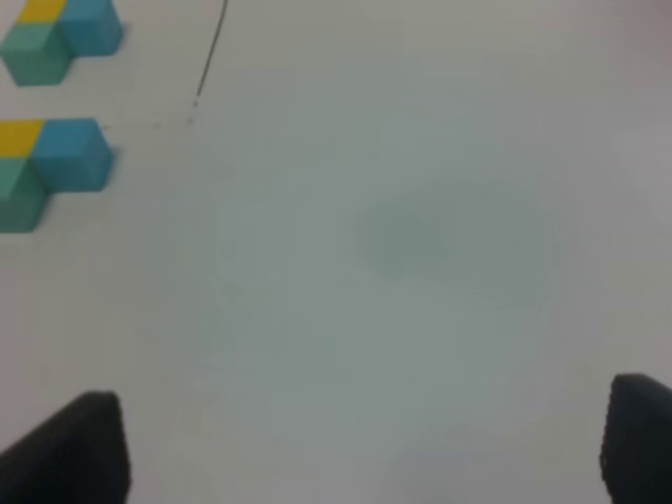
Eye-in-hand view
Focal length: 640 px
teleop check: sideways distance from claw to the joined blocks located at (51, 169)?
Left 17.6 cm

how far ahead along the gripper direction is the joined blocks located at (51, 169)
Roughly 30.7 cm

